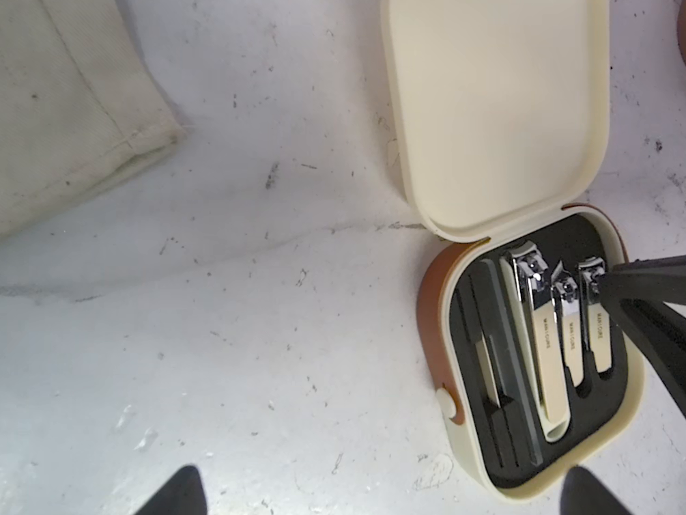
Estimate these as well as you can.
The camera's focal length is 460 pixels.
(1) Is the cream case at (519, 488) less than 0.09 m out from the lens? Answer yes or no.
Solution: No
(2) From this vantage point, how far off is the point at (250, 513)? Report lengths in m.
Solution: Around 0.175 m.
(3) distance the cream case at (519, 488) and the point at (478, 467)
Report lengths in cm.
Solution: About 3.4 cm, straight-line.
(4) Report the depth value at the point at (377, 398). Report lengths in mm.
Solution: Roughly 192 mm.
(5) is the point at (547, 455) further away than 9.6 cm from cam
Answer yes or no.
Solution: Yes
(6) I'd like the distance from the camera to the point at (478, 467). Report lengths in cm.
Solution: Maybe 18.6 cm.
